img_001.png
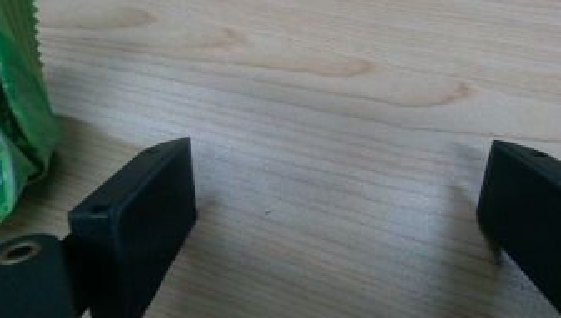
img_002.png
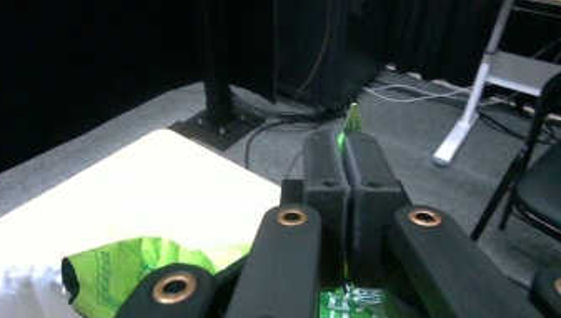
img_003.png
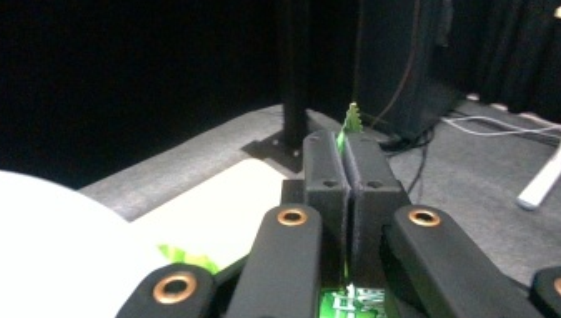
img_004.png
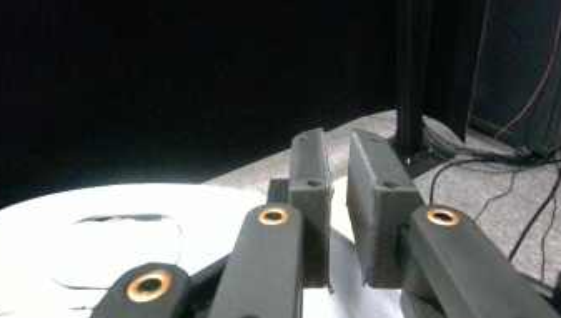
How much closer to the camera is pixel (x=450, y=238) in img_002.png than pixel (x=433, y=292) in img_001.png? 2.8 centimeters
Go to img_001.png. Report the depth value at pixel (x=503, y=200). approximately 7.9 centimeters
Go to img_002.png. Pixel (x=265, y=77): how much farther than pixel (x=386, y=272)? approximately 148.1 centimeters
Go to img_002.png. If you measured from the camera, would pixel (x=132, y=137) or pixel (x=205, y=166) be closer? pixel (x=205, y=166)
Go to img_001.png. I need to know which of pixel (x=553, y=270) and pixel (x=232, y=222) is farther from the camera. pixel (x=232, y=222)
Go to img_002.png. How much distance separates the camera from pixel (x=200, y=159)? approximately 61.7 centimeters
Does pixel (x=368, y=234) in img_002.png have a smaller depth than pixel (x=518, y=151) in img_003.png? yes
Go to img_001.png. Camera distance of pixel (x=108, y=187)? approximately 6.8 centimeters
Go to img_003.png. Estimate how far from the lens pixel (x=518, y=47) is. approximately 169.0 centimeters
